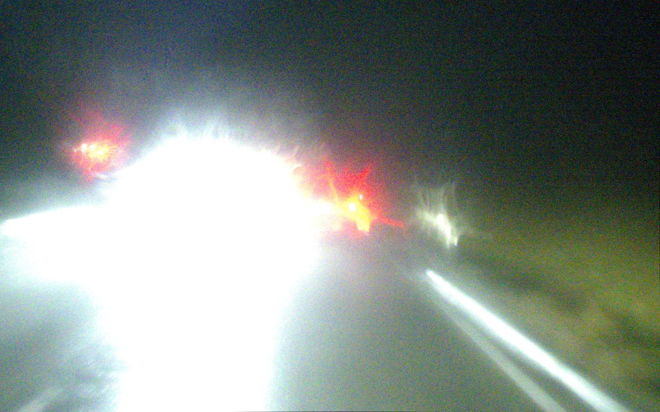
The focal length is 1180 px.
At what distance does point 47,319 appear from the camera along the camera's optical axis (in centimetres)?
1315

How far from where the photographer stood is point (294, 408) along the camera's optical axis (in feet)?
27.2

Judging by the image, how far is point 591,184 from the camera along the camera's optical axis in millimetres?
22499

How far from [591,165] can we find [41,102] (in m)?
25.3

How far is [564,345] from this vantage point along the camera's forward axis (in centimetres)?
1012

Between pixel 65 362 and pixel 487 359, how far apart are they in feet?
12.1

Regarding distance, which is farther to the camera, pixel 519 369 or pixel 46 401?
pixel 519 369

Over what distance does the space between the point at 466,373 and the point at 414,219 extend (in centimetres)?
1417

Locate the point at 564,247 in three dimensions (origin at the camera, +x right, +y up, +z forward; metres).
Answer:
(3.75, -0.71, 18.64)

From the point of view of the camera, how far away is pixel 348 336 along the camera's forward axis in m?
11.8

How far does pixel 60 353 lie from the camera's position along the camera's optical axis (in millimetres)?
10501

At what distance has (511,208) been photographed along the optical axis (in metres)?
28.1

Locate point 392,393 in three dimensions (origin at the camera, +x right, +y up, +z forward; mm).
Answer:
(471, -1383, 8557)

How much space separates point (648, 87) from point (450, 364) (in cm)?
1375

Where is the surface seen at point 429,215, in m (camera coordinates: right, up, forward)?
(2.04, -0.28, 23.61)

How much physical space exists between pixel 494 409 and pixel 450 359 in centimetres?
224

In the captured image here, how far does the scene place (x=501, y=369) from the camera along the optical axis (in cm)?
1030

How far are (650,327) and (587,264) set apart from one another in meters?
4.85

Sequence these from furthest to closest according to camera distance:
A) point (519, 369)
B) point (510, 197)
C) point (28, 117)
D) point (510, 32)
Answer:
1. point (510, 32)
2. point (28, 117)
3. point (510, 197)
4. point (519, 369)

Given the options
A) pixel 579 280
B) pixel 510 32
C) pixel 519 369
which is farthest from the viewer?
pixel 510 32

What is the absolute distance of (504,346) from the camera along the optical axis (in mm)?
10621

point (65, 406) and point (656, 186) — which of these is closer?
point (65, 406)
